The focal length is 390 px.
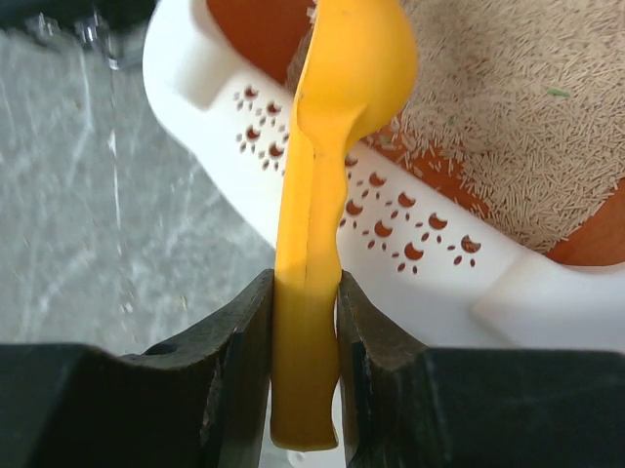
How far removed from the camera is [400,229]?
0.163m

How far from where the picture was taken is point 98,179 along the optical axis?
38.2 cm

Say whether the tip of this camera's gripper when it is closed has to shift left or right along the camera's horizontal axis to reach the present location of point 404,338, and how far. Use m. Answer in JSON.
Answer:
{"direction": "right", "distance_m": 0.024}

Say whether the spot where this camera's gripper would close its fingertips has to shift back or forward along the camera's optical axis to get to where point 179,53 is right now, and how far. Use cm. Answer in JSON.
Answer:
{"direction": "forward", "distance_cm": 3.6}

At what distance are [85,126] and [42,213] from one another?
0.356ft

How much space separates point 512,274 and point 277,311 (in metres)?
0.091

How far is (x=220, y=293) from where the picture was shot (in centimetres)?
32.4

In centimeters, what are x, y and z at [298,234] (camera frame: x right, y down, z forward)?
(-0.7, 0.1, 12.5)

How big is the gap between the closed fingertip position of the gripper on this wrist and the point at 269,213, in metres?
0.048

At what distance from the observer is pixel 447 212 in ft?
0.528

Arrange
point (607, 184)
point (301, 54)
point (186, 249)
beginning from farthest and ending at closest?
point (186, 249), point (301, 54), point (607, 184)

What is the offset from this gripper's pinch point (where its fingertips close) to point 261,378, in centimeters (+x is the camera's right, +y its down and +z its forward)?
(-1.1, 2.2, -4.4)

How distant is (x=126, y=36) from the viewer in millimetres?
369

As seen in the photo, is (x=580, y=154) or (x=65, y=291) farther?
(x=65, y=291)

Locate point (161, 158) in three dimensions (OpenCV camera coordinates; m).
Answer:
(-0.146, -0.068, 0.352)

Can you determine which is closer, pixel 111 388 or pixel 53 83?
pixel 111 388

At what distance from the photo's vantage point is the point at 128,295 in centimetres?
36.2

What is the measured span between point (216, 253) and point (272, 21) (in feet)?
0.624

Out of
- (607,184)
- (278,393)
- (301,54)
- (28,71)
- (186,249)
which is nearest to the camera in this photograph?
(278,393)

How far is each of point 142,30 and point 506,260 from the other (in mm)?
383

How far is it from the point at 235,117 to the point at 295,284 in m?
0.107

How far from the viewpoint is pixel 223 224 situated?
0.325 metres

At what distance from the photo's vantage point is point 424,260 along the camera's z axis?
0.517 feet

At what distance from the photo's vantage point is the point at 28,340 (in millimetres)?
414

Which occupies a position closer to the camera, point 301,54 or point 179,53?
point 179,53

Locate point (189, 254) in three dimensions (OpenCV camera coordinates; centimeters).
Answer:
(-11.4, 2.0, 33.7)
